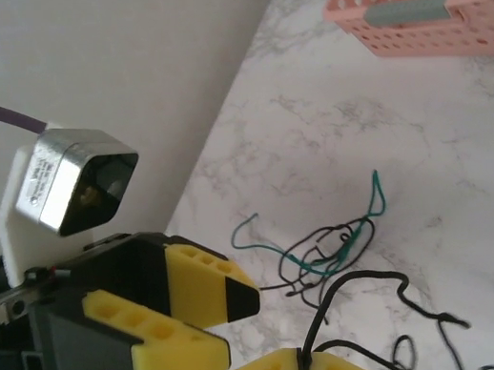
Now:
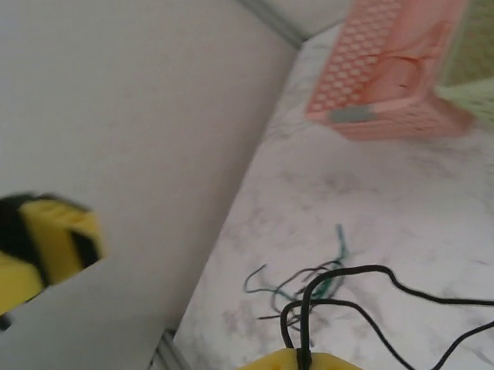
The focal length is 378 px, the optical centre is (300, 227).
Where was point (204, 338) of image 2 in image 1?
hidden
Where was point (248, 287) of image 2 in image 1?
[236, 242]
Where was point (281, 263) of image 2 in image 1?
[279, 213]
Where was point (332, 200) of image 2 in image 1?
[351, 136]
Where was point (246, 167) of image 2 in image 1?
[226, 89]
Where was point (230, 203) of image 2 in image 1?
[205, 134]
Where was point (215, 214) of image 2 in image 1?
[187, 146]
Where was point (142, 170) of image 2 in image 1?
[93, 84]
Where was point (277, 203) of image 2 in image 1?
[270, 136]
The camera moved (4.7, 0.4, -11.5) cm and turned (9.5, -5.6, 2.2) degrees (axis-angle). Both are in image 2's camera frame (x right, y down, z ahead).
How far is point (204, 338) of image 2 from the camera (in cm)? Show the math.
Same point in image 1: hidden, so can't triangulate
Estimated depth ≈ 65.5 cm
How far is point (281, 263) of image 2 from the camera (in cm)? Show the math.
Same point in image 1: (279, 213)
Lens distortion: small
With the camera's turn undone = (279, 213) rotated by (-9.5, 5.6, -2.2) degrees = (317, 276)
Disparity in x = 317 - 281 = 36 px
Pixels from centre = 317 - 300 = 17 px
Depth = (focal length · move right - pixels from centre · move ahead) / disparity = (378 · 4.7 - 17 · (-11.5)) / 36 = (1776.6 - (-195.5)) / 36 = 1972.1 / 36 = 54.8 cm
